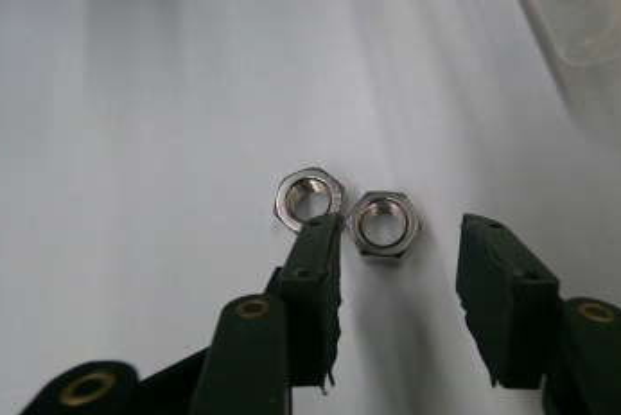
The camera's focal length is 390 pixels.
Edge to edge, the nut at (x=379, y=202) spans 0.022 m.
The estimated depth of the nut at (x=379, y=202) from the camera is 0.127 m.
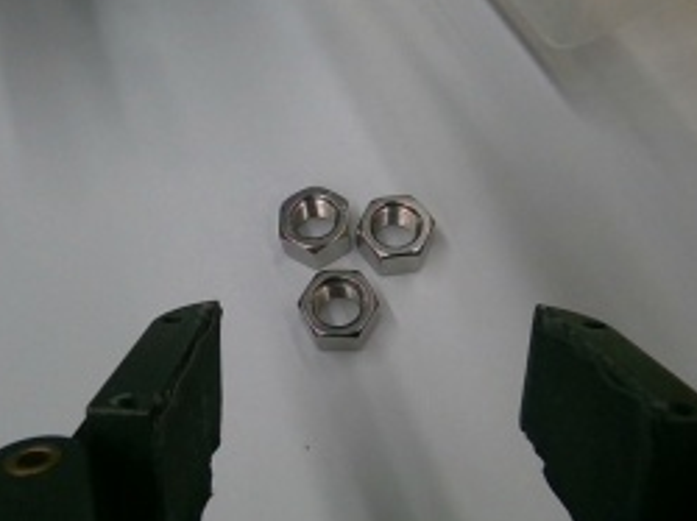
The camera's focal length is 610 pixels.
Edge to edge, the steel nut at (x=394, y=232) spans 0.022 m.
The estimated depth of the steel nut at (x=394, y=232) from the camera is 0.195 m.
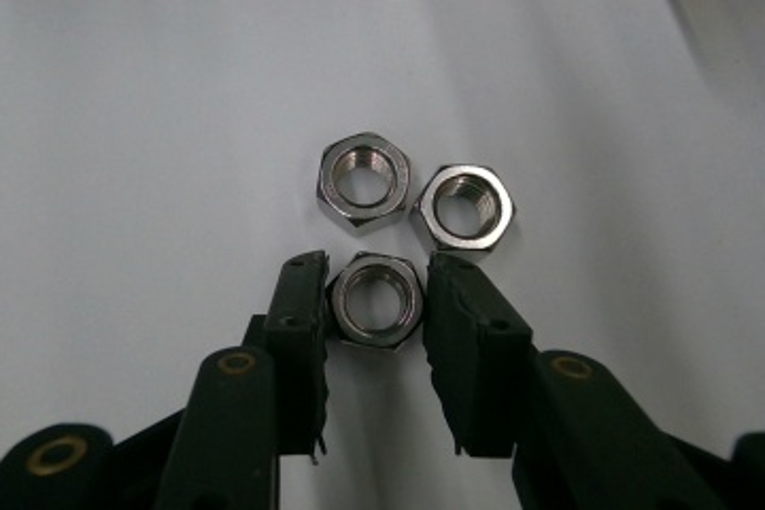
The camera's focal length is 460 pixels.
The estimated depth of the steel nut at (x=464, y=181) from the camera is 0.113 m.
